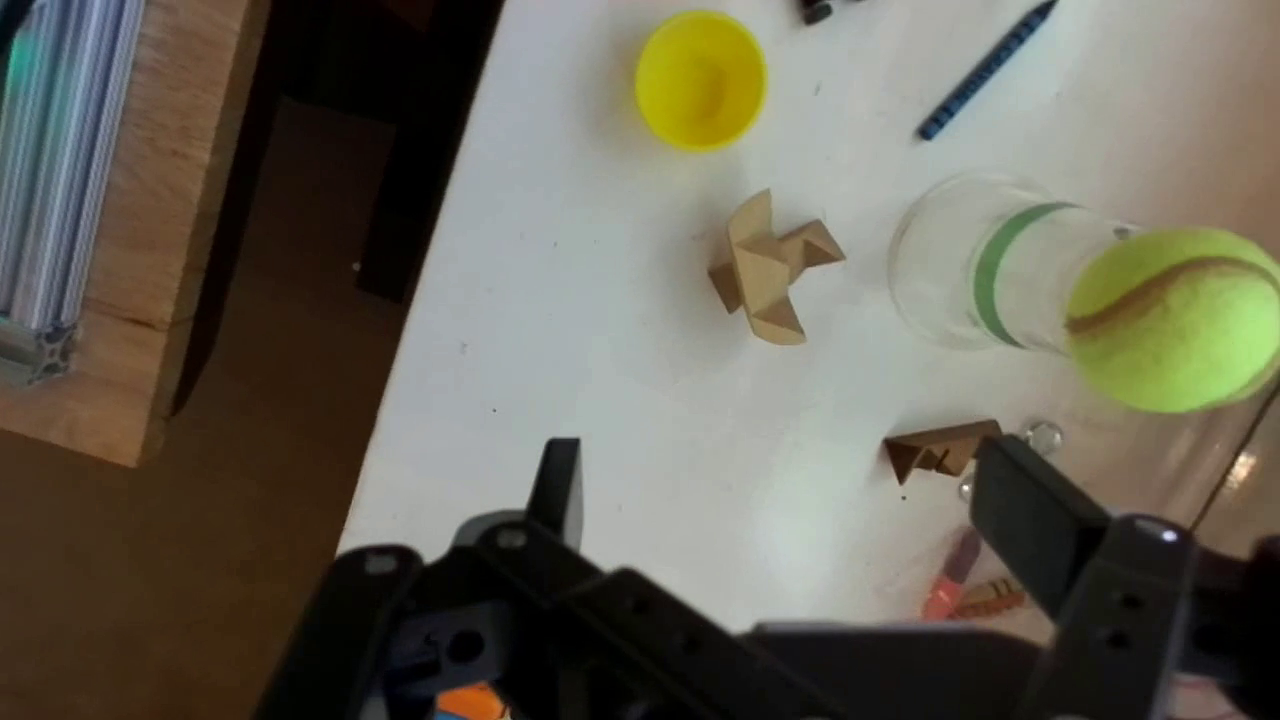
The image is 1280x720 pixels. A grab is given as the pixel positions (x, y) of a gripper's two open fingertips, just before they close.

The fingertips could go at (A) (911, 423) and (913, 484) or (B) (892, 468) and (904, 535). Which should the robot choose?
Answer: A

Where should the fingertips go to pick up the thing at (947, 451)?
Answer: [[920, 414], [929, 485]]

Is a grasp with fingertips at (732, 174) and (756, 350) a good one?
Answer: Yes

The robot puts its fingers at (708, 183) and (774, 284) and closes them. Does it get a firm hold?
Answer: No

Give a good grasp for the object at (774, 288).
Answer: [[719, 330], [800, 197]]

